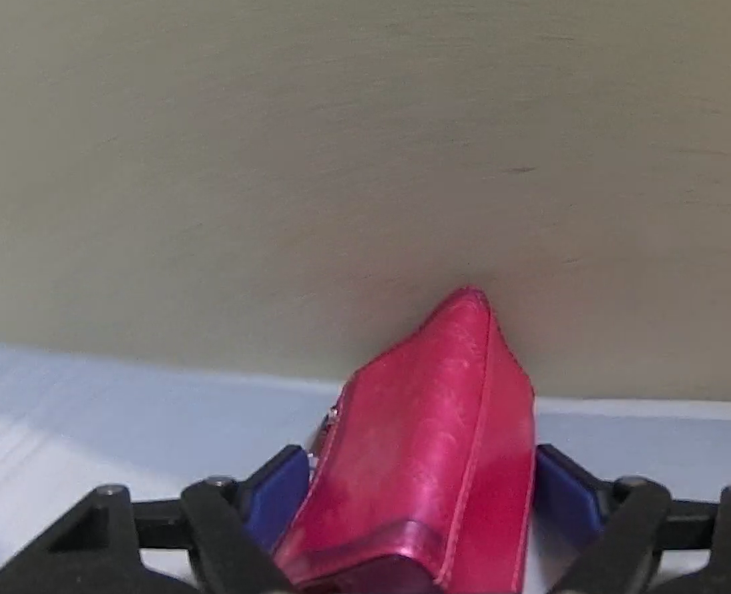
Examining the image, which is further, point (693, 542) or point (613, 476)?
point (613, 476)

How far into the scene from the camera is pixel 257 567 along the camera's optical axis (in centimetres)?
6.4

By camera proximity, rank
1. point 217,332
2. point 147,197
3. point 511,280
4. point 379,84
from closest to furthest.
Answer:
point 379,84
point 511,280
point 147,197
point 217,332

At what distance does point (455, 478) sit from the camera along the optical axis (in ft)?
0.28

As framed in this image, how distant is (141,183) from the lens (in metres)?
0.15

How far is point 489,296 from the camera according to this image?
138mm

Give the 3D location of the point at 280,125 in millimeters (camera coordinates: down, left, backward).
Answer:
(-46, 24, -127)

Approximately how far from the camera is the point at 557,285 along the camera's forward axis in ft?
0.42

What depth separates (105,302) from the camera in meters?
0.19

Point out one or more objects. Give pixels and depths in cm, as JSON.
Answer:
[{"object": "striped bed sheet", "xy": [45, 418], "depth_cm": 19.8}, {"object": "red wallet", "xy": [439, 438], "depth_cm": 8.9}]

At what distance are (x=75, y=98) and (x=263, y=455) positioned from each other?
5.43 inches

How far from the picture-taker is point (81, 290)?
0.19 m

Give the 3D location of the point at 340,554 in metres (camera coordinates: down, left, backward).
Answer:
(0.045, 0.005, -0.079)

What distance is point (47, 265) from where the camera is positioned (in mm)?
192

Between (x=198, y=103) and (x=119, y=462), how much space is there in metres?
0.13

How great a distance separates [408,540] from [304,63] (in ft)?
0.36

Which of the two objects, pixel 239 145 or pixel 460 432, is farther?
pixel 239 145

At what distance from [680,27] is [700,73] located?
0.01 metres
